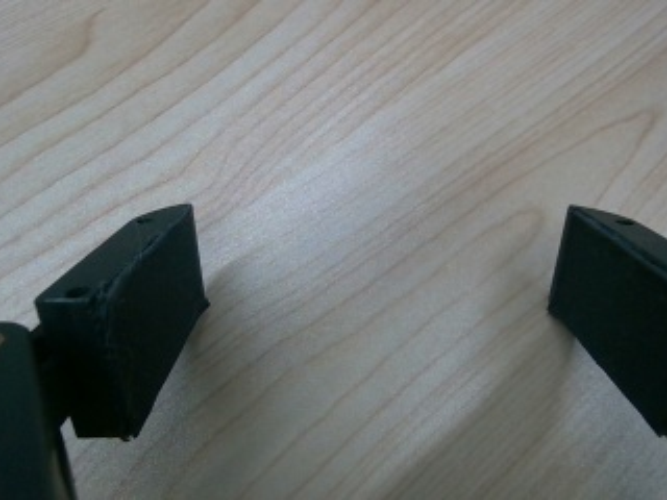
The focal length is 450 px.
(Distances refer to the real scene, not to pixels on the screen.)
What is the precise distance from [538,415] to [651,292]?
4.0 centimetres

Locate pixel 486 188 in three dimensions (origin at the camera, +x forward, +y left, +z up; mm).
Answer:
(112, -38, 15)

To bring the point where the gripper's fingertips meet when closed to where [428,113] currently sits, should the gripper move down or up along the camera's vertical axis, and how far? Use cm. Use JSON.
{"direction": "up", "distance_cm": 4.3}

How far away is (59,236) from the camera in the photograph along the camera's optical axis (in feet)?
0.354

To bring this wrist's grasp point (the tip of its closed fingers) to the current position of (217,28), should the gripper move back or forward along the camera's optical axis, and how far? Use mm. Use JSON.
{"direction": "forward", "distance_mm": 23}

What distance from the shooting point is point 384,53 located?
130 mm

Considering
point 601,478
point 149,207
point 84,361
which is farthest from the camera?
point 149,207

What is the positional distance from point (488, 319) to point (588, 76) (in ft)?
0.264

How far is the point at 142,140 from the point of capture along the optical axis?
120mm

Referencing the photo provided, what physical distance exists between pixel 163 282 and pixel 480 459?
69mm

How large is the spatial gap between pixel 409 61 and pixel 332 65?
22mm

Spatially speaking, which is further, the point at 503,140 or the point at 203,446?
the point at 503,140

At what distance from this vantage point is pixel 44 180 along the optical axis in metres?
0.114

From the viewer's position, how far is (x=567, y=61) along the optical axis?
12.8 centimetres

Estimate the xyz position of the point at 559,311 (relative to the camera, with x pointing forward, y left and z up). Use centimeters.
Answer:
(9.5, -4.9, -1.3)

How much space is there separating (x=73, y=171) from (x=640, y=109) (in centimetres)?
15.2

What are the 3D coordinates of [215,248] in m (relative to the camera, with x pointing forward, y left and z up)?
(0.107, 0.028, 0.000)

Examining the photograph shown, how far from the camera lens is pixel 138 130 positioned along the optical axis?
0.121 meters

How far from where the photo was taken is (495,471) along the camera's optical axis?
87 mm

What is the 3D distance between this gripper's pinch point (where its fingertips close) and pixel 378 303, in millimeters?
14

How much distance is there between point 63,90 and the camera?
0.416 feet

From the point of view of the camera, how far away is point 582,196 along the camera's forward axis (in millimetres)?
110

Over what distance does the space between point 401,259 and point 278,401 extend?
41 millimetres

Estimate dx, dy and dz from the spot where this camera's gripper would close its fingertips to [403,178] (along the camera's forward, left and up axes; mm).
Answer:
(1, -3, 25)

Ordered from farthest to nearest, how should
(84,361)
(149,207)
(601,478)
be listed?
(149,207), (601,478), (84,361)

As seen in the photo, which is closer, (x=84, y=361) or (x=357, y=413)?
(x=84, y=361)

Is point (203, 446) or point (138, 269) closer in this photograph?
point (138, 269)
